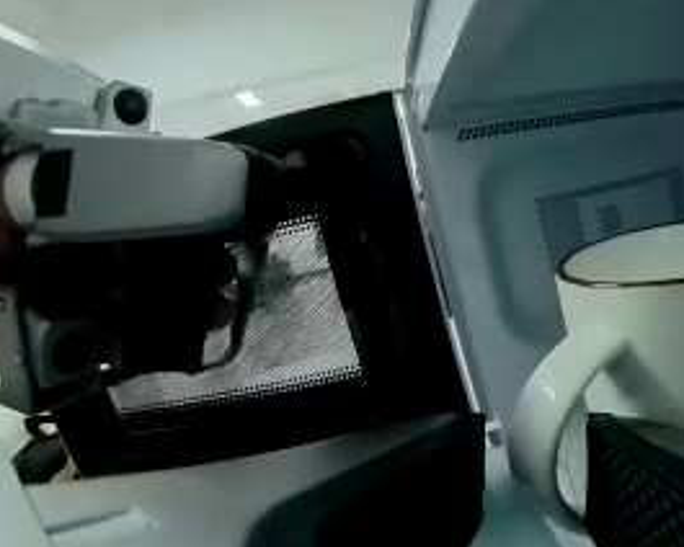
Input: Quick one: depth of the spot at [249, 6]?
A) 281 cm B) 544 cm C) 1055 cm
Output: A)
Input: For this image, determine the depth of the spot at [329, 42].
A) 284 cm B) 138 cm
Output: A)
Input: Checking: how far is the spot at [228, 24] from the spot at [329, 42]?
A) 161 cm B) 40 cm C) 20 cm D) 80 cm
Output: D)
